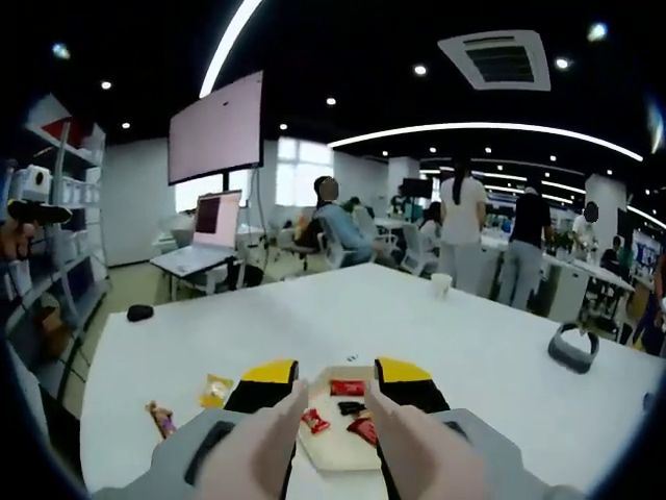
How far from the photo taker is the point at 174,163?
730mm

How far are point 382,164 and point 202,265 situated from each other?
266.23 inches

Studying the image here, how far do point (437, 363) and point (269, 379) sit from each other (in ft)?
1.414

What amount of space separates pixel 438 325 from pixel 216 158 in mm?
899

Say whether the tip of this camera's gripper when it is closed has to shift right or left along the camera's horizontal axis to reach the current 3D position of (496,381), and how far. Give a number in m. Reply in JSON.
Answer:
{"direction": "right", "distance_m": 0.313}

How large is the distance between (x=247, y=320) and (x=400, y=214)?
4171 millimetres

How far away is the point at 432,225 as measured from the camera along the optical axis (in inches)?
81.34

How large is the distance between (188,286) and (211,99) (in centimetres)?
146.8

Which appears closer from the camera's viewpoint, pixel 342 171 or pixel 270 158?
pixel 270 158

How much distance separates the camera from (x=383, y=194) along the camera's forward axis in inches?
262.50

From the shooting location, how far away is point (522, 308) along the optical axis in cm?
148.0

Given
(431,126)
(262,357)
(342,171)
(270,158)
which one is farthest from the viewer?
(342,171)

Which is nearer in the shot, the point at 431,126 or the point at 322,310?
the point at 322,310

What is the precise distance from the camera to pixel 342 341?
480 millimetres

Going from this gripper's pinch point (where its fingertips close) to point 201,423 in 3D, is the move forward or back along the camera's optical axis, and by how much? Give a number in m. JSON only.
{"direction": "back", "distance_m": 0.082}

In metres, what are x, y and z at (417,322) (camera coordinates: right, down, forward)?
(0.224, 0.178, 0.562)

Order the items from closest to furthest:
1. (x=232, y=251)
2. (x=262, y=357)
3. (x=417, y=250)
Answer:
(x=262, y=357), (x=232, y=251), (x=417, y=250)

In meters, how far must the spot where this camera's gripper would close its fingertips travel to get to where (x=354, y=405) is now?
0.232

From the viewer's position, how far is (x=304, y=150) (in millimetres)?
5015

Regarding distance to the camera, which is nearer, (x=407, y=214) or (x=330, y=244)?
(x=330, y=244)

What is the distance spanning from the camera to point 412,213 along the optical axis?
12.127 feet

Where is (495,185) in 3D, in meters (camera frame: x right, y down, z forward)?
(4.652, -2.103, 4.960)

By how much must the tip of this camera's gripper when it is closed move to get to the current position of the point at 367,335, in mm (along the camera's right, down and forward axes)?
(64, 132, 375)

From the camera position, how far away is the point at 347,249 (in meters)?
1.900

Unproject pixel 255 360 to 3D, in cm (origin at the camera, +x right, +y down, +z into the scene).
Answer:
(-16.3, 20.8, 38.9)

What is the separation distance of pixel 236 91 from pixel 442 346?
99.2 cm

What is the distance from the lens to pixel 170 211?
3.388m
